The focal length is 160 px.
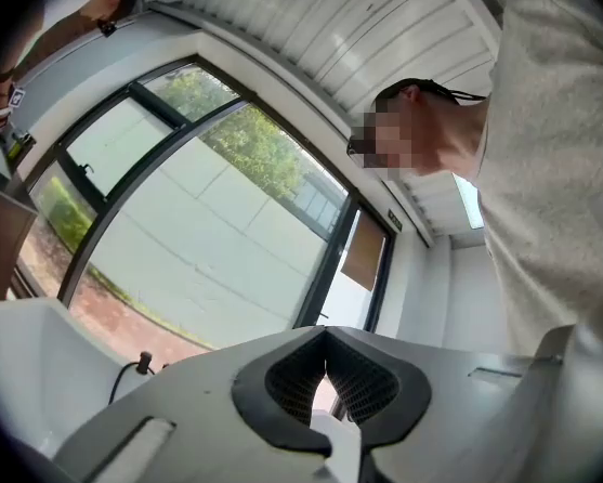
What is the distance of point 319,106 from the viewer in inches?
48.19

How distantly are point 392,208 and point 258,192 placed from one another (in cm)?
149.9

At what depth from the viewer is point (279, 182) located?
135.8 cm

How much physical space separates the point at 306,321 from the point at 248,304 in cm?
44.3

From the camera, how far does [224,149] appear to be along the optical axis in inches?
45.24

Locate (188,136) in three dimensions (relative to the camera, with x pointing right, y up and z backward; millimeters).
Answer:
(-846, 759, -969)

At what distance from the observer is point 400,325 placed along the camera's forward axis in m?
1.41

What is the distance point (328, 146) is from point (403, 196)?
991 mm

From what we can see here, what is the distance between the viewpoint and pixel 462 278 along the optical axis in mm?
1617

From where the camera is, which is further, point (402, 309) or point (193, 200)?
point (402, 309)

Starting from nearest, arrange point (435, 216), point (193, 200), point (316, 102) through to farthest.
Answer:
point (193, 200) → point (316, 102) → point (435, 216)

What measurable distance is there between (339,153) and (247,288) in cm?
147.6

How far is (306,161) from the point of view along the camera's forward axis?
61.22 inches

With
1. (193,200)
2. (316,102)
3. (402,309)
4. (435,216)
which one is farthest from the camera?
(435,216)

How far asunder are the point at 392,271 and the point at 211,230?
6.245ft

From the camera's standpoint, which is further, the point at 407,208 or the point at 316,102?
the point at 407,208

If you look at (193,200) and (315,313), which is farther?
(315,313)

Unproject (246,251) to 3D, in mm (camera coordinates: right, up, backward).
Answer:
(-387, -72, -1126)

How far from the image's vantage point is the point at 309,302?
1.22m

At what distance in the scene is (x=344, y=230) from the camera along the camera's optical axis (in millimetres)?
1565

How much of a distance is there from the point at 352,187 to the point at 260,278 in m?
1.37

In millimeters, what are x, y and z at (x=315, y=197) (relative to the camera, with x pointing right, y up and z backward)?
(132, 422, -1531)

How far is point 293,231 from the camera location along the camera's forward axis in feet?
4.43
